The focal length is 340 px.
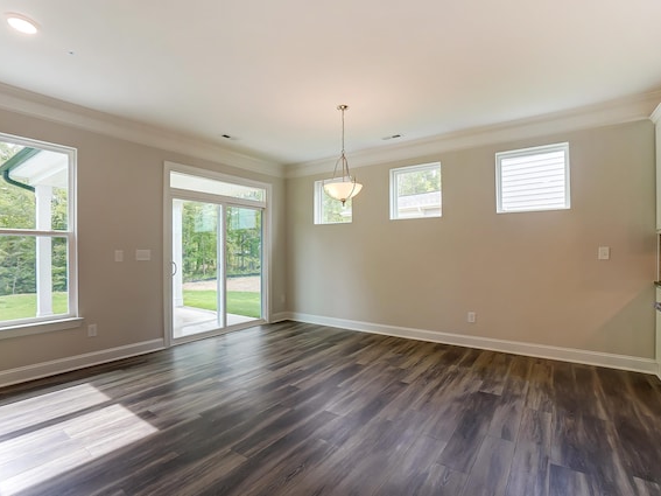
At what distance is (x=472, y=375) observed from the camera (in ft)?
11.4

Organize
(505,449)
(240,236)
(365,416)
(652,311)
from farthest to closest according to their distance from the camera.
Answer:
1. (240,236)
2. (652,311)
3. (365,416)
4. (505,449)

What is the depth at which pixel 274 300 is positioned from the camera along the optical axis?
6.03 m

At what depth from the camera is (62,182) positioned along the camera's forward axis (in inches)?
141

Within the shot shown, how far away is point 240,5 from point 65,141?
8.86 ft

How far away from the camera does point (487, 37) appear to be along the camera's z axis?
248 centimetres

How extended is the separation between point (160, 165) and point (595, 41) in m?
4.60

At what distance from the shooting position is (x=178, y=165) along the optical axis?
4.56m

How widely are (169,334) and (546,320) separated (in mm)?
4720

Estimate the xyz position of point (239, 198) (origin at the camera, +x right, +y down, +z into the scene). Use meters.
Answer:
(-1.49, -0.80, 5.44)

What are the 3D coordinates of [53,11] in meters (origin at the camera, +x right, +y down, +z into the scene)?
(-1.79, -1.53, 2.13)

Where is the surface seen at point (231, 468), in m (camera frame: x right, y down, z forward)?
(-0.58, 1.29, 1.96)

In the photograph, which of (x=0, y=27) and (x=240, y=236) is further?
(x=240, y=236)

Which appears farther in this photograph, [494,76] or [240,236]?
[240,236]

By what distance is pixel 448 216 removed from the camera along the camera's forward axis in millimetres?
4658

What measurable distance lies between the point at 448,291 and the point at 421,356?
3.44 feet

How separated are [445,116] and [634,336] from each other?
10.2 ft

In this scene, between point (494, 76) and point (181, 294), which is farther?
point (181, 294)

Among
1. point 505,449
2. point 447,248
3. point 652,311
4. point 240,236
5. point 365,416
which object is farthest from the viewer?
point 240,236

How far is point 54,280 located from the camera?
350 cm

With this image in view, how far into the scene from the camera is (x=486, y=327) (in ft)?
14.4

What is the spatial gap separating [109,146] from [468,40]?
12.7 feet

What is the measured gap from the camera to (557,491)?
1.80m
